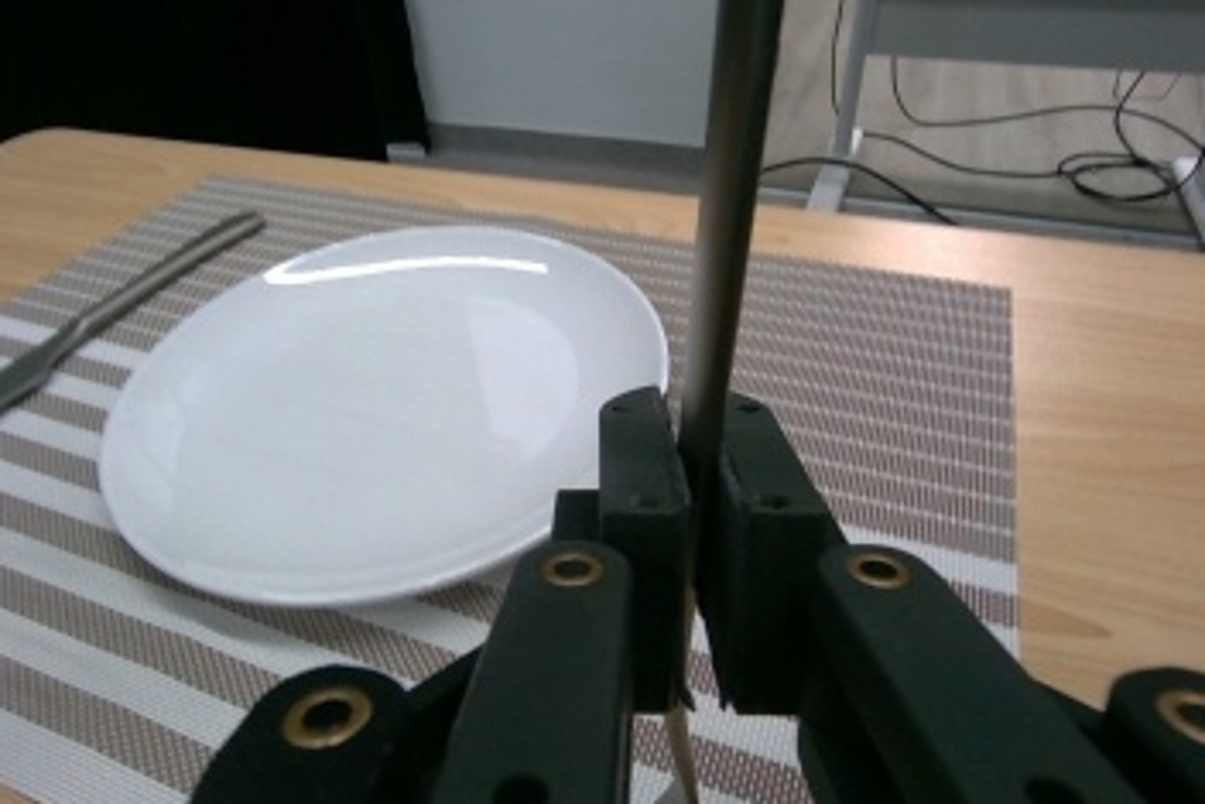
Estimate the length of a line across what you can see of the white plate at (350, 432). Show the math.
Physical size ≈ 19.2 cm
Edge pixels: (112, 507), (657, 325)
Size in pixels = √((657 − 112)² + (507 − 325)²) = 575 px
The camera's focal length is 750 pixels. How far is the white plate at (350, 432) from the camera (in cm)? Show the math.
Distance = focal length × physical size ÷ size in pixels = 750 × 19.2 ÷ 575 = 25.0 cm
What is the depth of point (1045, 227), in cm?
153.3
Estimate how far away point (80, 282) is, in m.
0.366
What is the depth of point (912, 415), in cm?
26.7
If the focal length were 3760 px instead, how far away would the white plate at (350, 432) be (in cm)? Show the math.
Distance = focal length × physical size ÷ size in pixels = 3760 × 19.2 ÷ 575 = 125.6 cm
